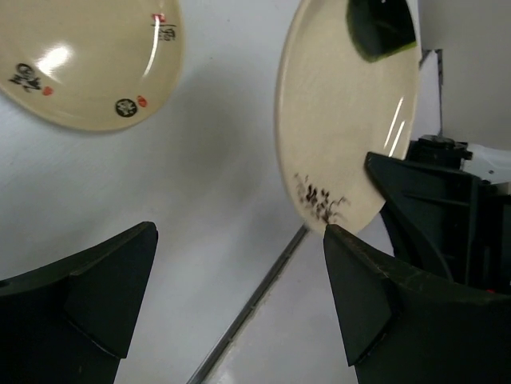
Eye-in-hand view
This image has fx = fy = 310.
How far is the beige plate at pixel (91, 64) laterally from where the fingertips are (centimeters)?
Left 11.6 centimeters
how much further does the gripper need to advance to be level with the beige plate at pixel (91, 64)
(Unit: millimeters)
144 millimeters
